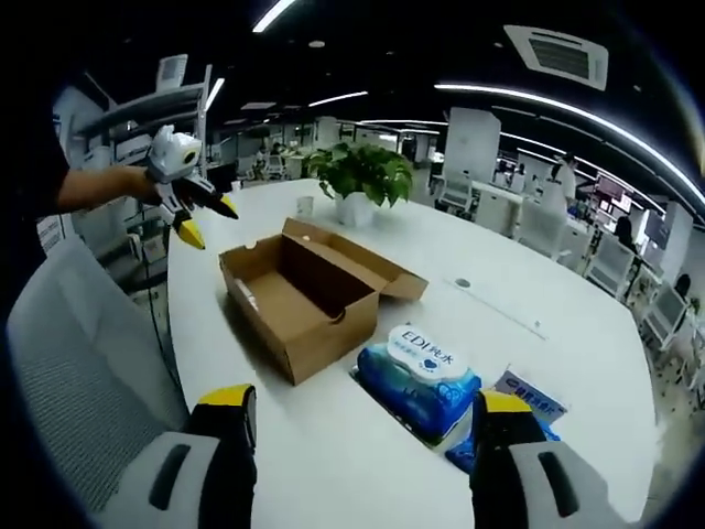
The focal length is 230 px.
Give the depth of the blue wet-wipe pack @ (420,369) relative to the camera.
roughly 0.237 m
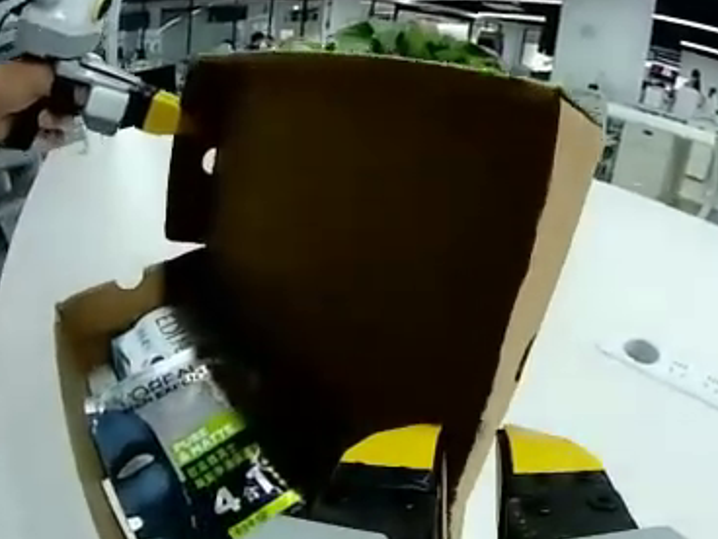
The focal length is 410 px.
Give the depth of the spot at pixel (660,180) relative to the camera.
roughly 2.295 m
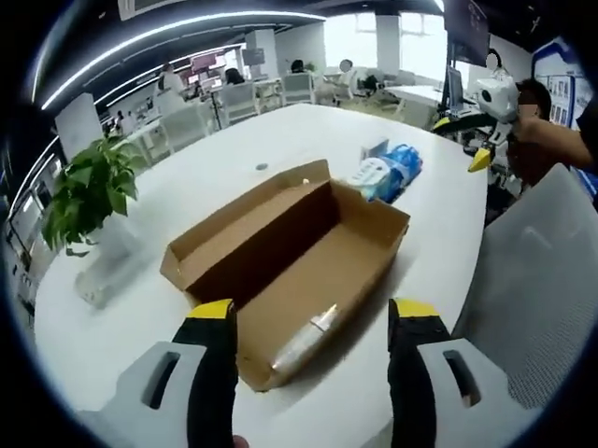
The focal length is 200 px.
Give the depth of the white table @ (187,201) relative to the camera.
roughly 0.487 m
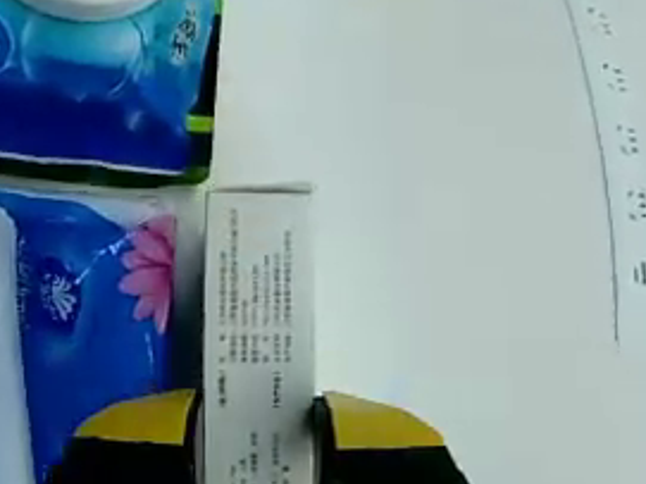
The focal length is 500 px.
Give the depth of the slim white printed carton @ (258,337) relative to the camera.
roughly 0.124 m
